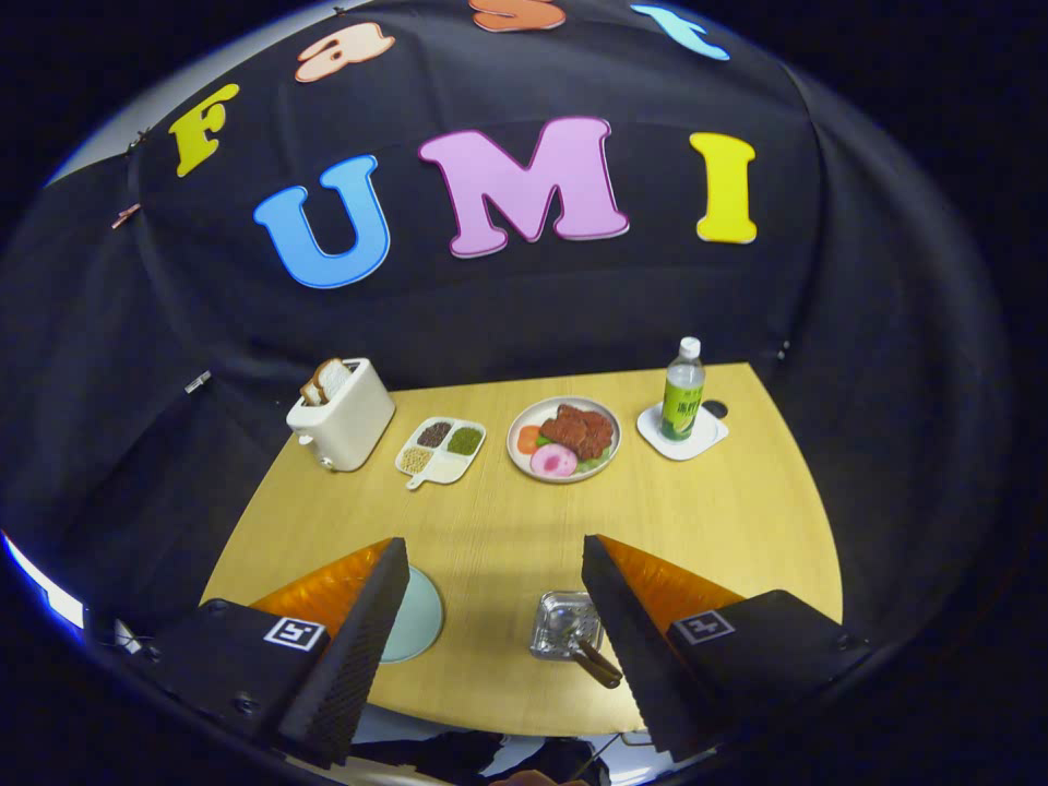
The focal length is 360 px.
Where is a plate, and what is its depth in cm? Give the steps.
Pixel: (538, 413)
Opposite edges: (508, 439), (620, 439)
Apparent span = 620 − 508 = 112 px
Actual span ≈ 20.8 cm
Depth = focal length × actual span / apparent span = 360 × 20.8 / 112 = 66.9 cm
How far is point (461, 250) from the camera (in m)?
0.684
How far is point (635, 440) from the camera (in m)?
0.626
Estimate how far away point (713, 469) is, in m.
0.526
